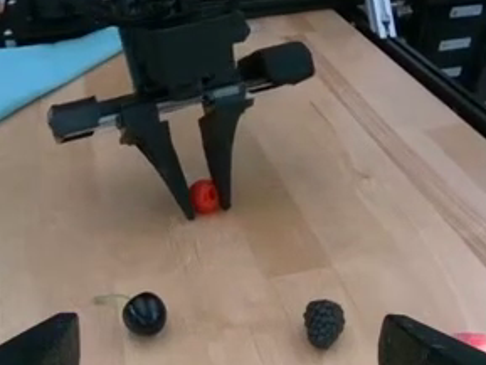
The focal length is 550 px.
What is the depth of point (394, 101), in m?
0.506
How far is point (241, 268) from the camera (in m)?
0.352
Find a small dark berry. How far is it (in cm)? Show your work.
Pixel: (322, 318)
Opposite edges: (323, 300), (323, 349)
Apparent size = 349 - 300 = 49 px
Actual size ≈ 2.6 cm
Depth = focal length · actual size / apparent size = 550 · 2.6 / 49 = 29.2 cm
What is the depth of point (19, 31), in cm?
62.6
